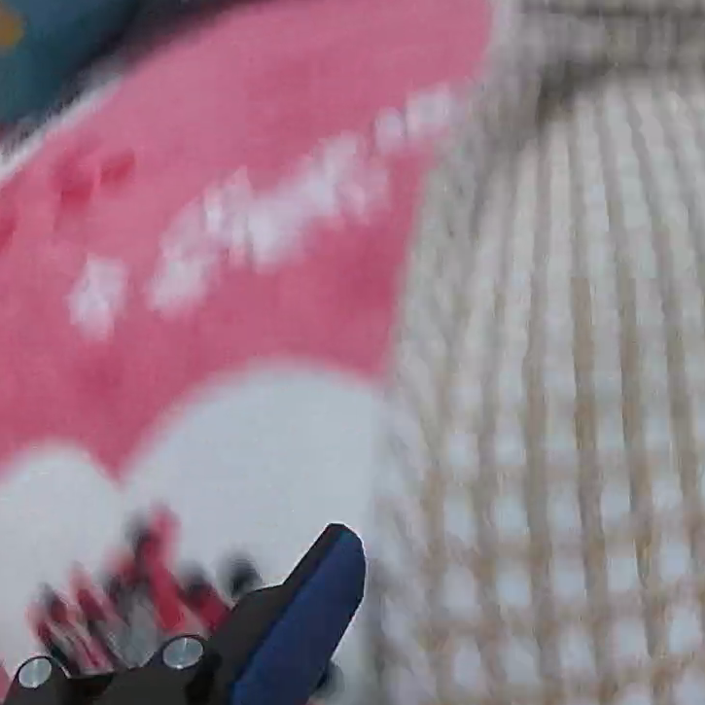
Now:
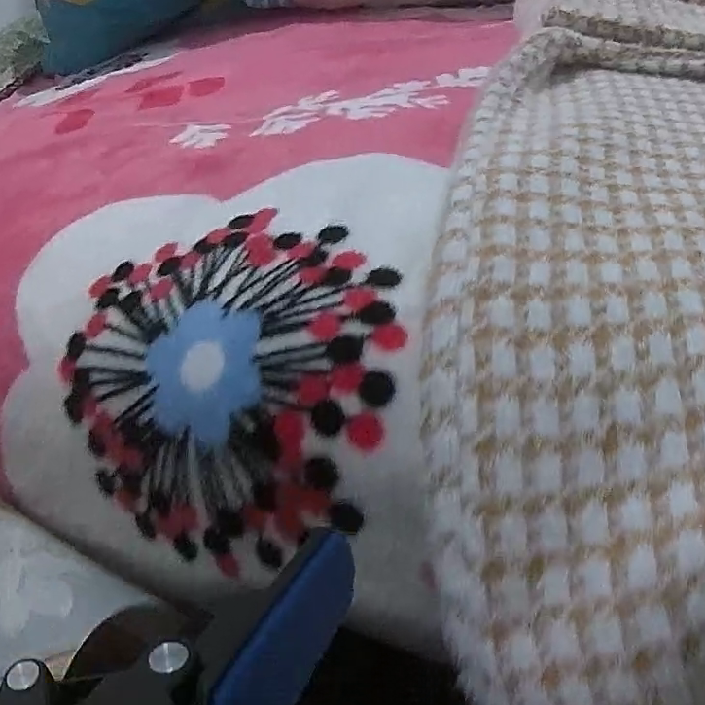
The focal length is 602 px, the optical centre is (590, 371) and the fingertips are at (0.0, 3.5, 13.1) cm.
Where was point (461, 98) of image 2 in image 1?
[406, 181]
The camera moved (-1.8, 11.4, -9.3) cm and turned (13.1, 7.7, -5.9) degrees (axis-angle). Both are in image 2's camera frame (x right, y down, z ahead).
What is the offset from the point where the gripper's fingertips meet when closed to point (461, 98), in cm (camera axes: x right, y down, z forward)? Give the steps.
In image 1: (406, 181)
Lens distortion: too large to triangulate
Depth by eye ≈ 30.0 cm
Right of the camera ≈ -7.1 cm
Down from the camera ≈ -15.0 cm
Offset = (right, down, depth) − fingertips = (-7.1, -15.0, 30.0) − (0.0, 3.5, 13.1) = (-7.1, -18.5, 16.9) cm
If I closed now, would that point be between the fingertips? no
